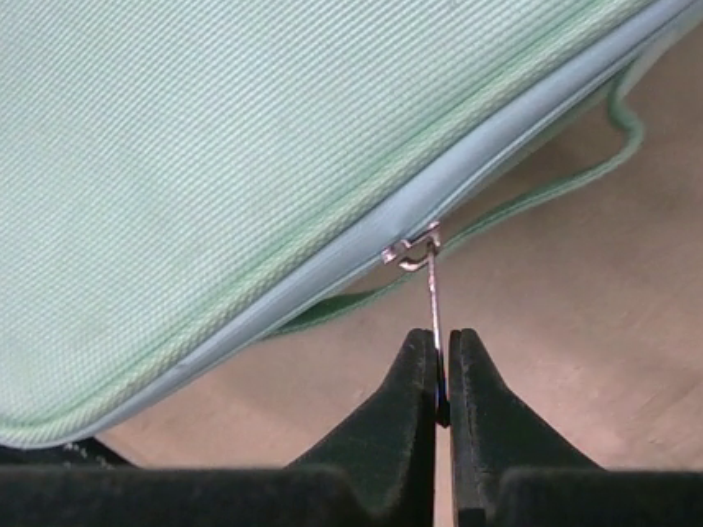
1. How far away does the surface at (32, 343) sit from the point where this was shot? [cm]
17
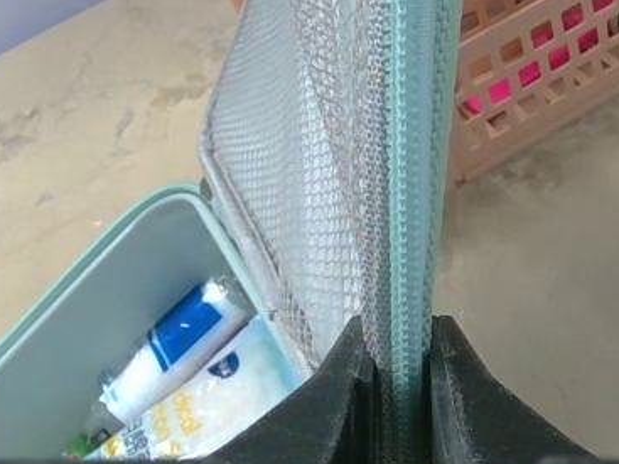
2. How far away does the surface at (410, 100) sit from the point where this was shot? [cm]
10
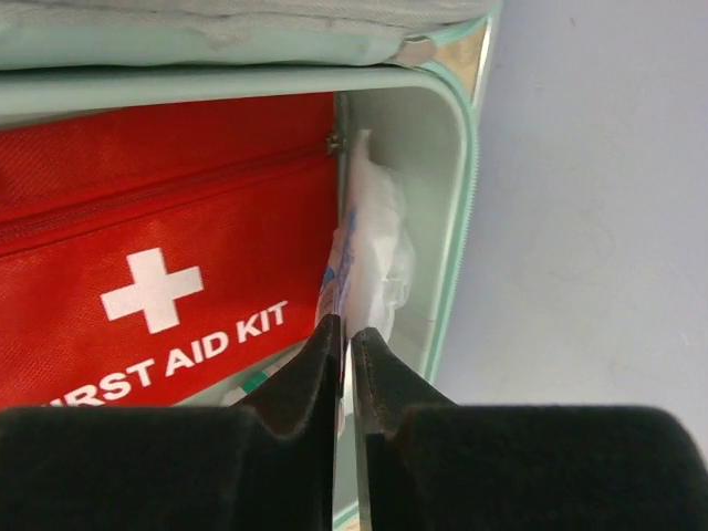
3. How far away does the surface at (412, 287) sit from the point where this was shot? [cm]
22
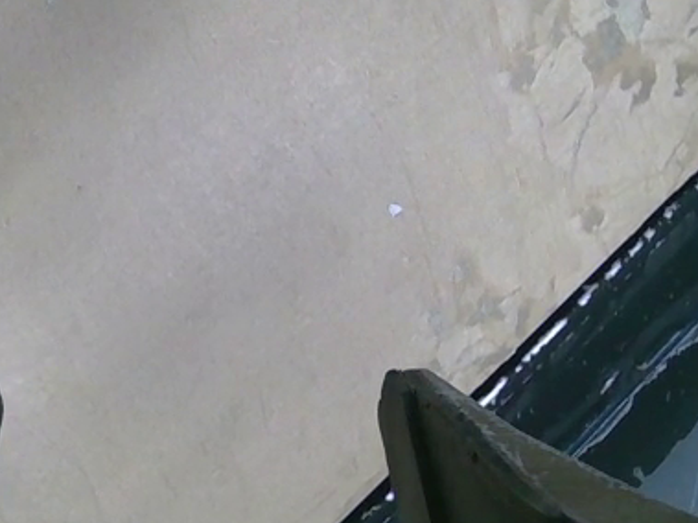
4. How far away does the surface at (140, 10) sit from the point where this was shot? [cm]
25
